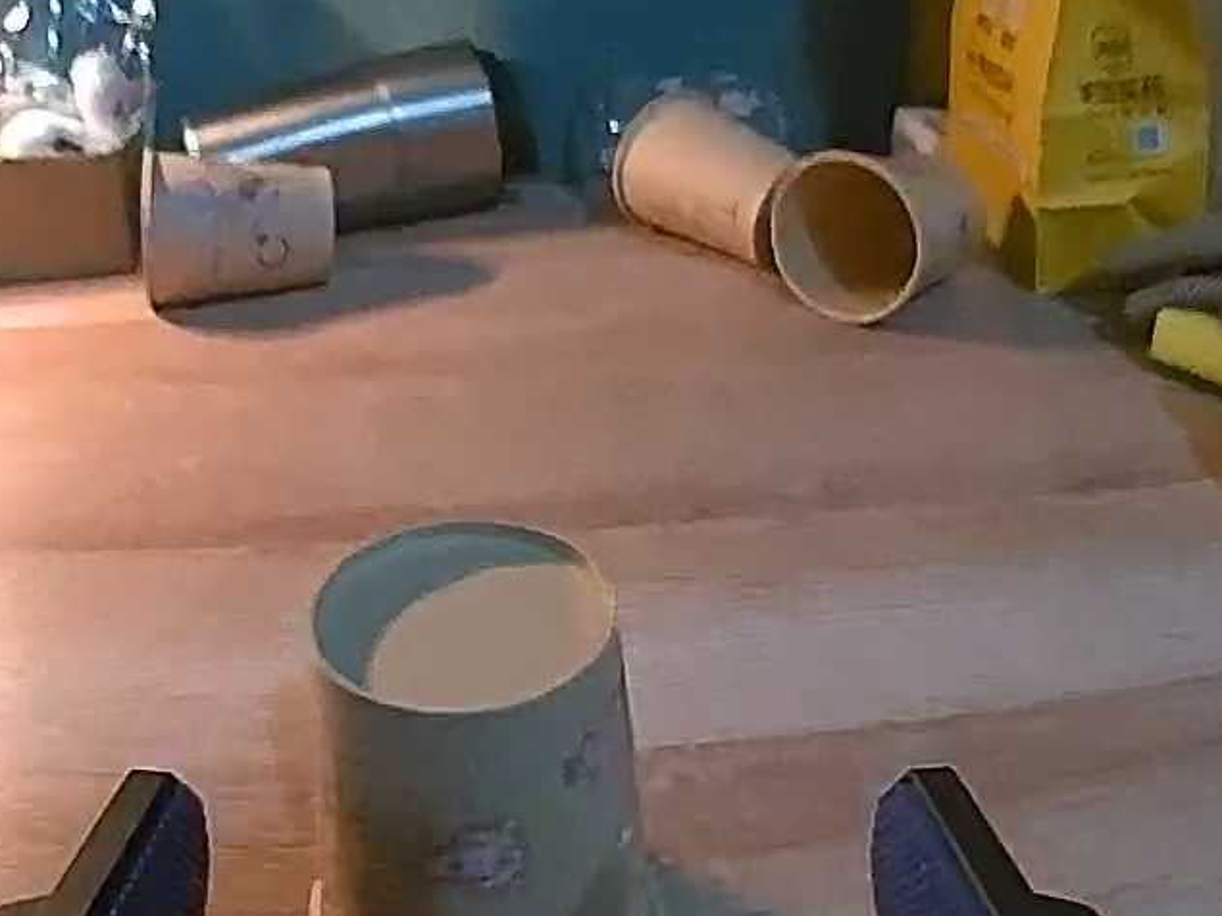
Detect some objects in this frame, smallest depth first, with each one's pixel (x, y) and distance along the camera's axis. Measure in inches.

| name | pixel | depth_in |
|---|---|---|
| paper cup | [212, 229] | 19.5 |
| paper cup | [855, 239] | 19.9 |
| paper cup | [684, 168] | 21.2 |
| metal tumbler | [418, 133] | 22.5 |
| clear plastic bag | [599, 120] | 24.7 |

